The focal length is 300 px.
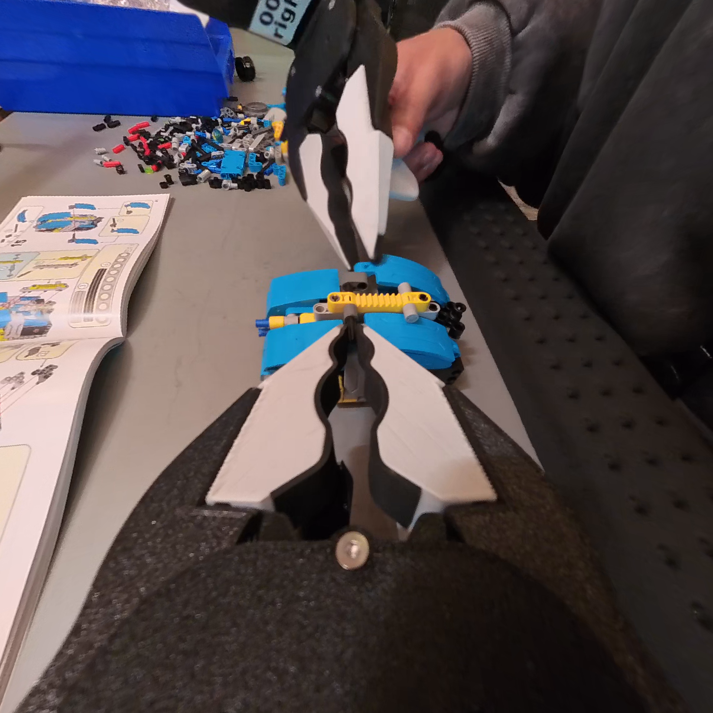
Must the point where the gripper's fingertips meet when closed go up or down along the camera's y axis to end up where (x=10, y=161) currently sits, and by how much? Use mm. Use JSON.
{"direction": "up", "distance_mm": 194}

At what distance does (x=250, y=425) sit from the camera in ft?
0.265

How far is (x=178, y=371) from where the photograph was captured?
0.196 meters

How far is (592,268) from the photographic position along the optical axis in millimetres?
239

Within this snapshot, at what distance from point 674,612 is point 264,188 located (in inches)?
17.07

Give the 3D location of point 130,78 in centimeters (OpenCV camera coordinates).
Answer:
(-28.4, -35.0, 37.7)

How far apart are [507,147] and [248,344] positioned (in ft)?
0.981

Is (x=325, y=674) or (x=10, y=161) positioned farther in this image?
(x=10, y=161)

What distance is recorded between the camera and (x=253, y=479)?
67mm

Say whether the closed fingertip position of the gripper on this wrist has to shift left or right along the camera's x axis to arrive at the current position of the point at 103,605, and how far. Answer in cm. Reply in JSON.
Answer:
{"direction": "left", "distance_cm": 4.1}

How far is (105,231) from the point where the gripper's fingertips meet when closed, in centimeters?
26.3

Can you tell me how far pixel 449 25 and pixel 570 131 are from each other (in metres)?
0.150

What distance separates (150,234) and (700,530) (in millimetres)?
417

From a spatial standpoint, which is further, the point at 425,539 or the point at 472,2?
the point at 472,2

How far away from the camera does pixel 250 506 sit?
63 millimetres

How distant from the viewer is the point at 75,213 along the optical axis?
27.7 cm

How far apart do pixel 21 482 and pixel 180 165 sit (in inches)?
13.57

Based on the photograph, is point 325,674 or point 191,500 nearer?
point 325,674

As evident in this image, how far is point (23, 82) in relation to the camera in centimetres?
36.6

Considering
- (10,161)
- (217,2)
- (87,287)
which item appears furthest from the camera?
(10,161)

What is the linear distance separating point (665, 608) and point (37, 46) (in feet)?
2.332

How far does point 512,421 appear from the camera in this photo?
0.643 ft

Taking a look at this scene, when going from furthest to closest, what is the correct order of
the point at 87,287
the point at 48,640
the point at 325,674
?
the point at 87,287 → the point at 48,640 → the point at 325,674

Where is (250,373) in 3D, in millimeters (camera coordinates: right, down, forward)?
(-71, 11, 201)

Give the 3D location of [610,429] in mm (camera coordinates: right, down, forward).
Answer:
(149, 43, 176)

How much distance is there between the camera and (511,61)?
0.241m

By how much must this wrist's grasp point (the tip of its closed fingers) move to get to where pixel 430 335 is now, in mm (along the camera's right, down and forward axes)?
(40, 3, 7)
